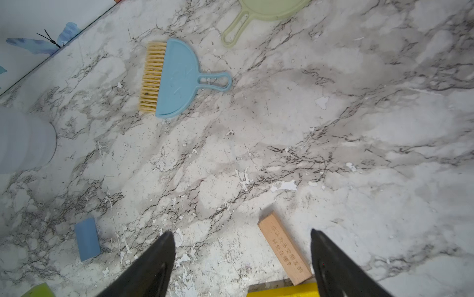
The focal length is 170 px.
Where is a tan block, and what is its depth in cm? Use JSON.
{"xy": [285, 248], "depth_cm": 20.0}
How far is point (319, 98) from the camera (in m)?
0.211
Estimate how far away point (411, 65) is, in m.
0.187
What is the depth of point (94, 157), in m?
0.310
